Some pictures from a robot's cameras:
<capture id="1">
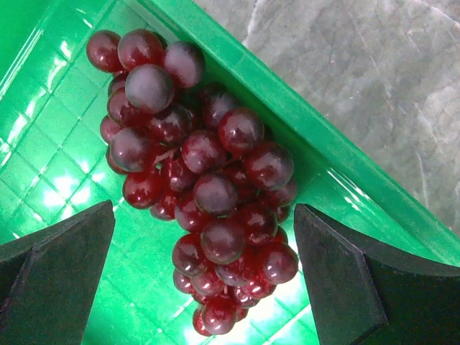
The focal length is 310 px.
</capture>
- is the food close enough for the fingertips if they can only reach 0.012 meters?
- No
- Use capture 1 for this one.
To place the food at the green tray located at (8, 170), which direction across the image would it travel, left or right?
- Left
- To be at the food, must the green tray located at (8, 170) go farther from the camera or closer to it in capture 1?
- Closer
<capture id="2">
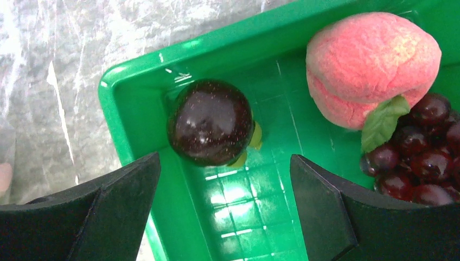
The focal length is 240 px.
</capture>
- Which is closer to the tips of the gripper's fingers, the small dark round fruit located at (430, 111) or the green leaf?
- The green leaf
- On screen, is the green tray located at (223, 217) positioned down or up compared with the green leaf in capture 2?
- Down
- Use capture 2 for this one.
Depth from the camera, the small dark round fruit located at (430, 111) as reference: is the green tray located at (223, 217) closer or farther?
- Farther
